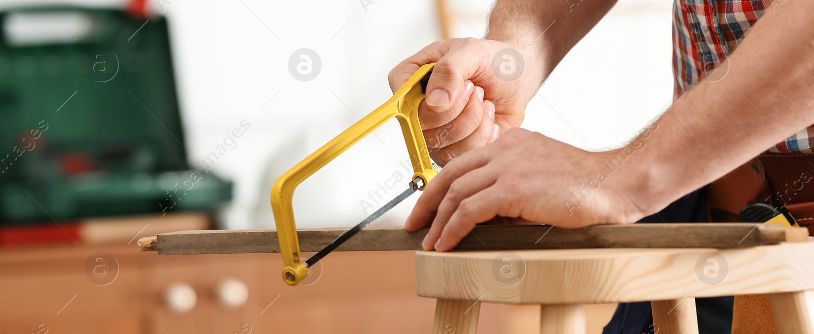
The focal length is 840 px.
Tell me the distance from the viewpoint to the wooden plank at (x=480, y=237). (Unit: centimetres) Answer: Approximately 66.2 cm.
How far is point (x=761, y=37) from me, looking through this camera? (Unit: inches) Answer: The camera is 23.4 in from point (x=761, y=37).
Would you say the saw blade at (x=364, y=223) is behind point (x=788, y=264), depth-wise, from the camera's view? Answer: Yep.
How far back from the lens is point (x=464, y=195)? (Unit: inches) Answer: 25.6 in, roughly.
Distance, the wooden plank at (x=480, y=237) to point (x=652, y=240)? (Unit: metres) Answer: It comes to 0.130 m.
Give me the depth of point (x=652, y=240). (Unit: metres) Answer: 0.617 m from the camera.
